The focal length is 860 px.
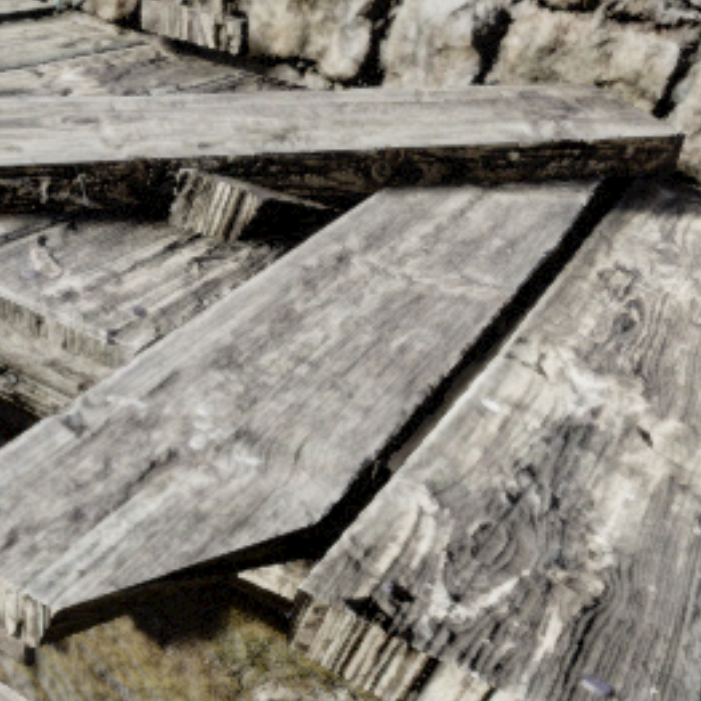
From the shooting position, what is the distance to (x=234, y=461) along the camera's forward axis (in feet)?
4.19

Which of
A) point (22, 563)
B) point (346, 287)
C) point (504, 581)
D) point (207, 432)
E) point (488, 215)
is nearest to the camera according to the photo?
point (22, 563)

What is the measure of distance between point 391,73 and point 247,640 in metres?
3.20

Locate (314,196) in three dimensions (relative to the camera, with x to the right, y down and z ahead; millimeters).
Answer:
(-106, -391, 2283)

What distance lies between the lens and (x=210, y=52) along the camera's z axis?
3513 millimetres

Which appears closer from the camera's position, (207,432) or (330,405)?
(207,432)

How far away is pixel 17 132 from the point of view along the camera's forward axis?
204 cm

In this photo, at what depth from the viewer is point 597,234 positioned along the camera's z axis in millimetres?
2389

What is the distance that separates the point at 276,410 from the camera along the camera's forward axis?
4.61ft

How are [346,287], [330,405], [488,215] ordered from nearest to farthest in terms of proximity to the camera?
1. [330,405]
2. [346,287]
3. [488,215]

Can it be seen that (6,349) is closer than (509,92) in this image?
Yes

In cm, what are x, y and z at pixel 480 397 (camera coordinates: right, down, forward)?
(22, 9, 155)

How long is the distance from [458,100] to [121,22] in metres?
1.73

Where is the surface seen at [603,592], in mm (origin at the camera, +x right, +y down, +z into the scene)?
(334, 331, 1168)

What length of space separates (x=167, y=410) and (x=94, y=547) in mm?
325

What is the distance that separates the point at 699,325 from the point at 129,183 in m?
1.34

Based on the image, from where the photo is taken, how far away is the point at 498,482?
1.35 metres

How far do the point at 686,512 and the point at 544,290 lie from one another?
31.7 inches

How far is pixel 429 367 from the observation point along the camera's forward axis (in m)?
1.58

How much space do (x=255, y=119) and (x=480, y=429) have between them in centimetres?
124

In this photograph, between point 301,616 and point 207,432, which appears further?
point 207,432

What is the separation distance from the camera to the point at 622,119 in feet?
8.77

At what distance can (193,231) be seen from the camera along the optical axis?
2.02 metres
